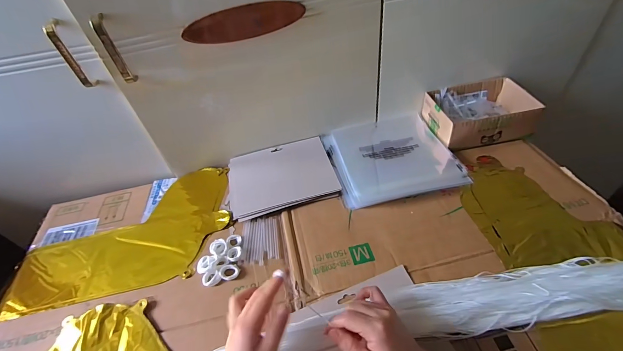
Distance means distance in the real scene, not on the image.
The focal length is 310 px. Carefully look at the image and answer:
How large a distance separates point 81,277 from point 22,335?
0.324 feet

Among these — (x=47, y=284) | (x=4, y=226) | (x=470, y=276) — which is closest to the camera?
(x=470, y=276)

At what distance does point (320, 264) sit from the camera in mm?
481

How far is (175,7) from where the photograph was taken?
0.555 metres

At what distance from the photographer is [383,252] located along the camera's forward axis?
1.584ft

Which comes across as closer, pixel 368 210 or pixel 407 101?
pixel 368 210

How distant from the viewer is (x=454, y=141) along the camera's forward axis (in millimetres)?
606

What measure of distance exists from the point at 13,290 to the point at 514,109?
99.3cm

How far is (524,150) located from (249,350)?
60.8 cm

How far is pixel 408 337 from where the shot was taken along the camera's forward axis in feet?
1.170

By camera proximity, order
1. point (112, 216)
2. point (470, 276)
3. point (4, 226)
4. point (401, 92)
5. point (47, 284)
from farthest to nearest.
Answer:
point (4, 226)
point (401, 92)
point (112, 216)
point (47, 284)
point (470, 276)

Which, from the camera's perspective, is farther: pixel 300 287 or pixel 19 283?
pixel 19 283

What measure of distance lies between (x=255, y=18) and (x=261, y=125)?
0.240 metres

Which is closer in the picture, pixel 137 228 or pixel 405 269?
pixel 405 269

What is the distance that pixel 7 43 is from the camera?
1200mm

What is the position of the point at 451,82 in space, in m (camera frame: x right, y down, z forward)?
(0.324, -0.215, 0.712)

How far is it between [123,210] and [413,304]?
55.9 cm

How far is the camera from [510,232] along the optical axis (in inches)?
18.96

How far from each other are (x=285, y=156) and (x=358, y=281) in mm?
304

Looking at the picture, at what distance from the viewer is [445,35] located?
647mm

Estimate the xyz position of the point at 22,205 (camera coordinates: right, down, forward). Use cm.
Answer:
(-78.6, 8.1, 83.7)

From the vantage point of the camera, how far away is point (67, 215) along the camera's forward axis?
2.050 ft

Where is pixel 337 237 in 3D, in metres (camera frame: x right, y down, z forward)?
(0.042, 0.103, 0.511)
